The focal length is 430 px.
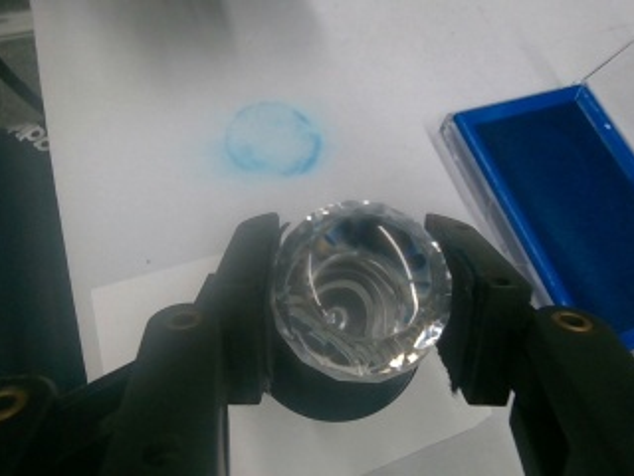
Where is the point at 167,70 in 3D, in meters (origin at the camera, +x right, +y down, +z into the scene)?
(-0.081, -0.091, 0.233)

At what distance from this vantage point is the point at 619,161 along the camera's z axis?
0.221 metres

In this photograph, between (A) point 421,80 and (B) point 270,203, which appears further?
(A) point 421,80

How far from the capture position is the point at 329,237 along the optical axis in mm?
92

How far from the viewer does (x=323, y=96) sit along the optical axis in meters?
0.236

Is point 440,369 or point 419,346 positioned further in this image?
point 440,369

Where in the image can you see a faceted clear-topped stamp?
[357,284]

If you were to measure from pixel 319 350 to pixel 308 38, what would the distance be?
0.718ft

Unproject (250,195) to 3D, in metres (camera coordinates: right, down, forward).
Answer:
(-0.032, -0.021, 0.209)

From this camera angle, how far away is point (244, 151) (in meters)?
0.218

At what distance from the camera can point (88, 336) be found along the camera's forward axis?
0.177 m

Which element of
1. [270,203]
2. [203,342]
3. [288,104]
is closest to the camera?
[203,342]

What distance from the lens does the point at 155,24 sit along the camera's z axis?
0.801 ft

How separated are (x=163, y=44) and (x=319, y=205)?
130 millimetres

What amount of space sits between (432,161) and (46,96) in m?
0.203

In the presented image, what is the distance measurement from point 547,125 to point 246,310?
0.213m

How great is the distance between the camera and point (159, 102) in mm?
225

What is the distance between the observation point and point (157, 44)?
0.239 meters
